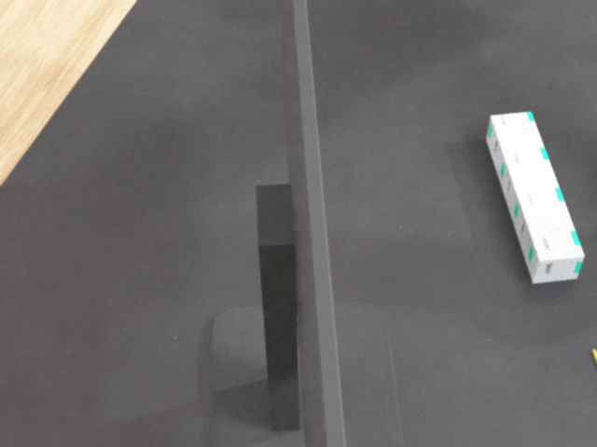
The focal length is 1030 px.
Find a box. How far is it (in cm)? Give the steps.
Position in the image: (534, 198)
Endpoints: (508, 205), (559, 189)
Size in pixels = √((559 - 508)² + (205 - 189)²) = 53 px
Actual size ≈ 5.4 cm
Distance from the camera = focal length · actual size / size in pixels = 1030 · 5.4 / 53 = 104.9 cm
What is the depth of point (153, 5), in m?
1.301
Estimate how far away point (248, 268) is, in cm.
103.8
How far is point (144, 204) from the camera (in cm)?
109.3
